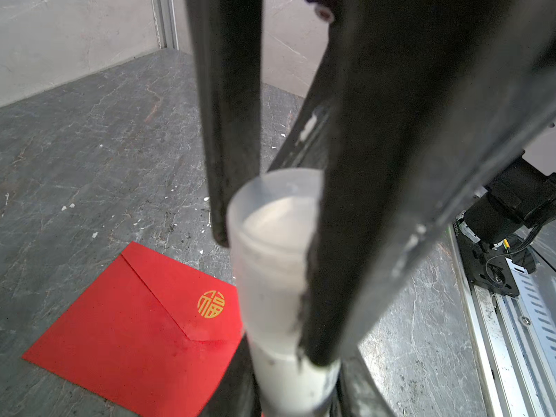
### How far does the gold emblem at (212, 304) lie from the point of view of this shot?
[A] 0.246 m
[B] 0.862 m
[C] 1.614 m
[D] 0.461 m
A

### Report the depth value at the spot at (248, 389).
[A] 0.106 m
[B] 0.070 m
B

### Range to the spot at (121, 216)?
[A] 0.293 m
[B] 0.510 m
A

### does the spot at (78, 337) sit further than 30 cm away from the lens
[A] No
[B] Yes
A

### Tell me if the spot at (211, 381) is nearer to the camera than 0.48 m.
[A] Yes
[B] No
A

